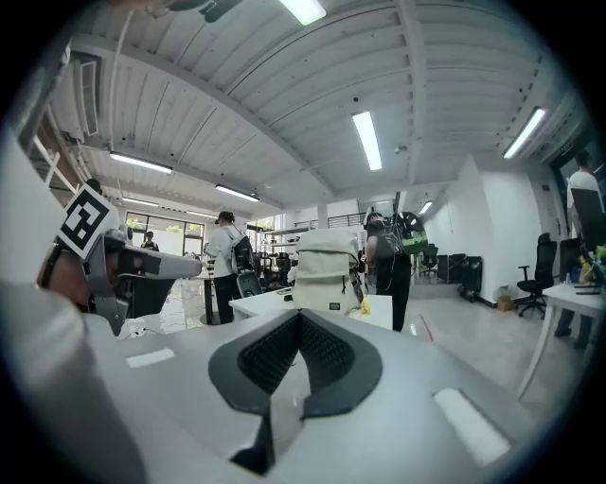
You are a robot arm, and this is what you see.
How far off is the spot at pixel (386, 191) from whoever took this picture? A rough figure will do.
Roughly 3.2 m
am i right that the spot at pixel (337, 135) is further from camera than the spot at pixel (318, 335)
Yes
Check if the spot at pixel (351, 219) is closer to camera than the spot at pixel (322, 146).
No
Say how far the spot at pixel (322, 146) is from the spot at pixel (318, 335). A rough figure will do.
Roughly 2.7 m
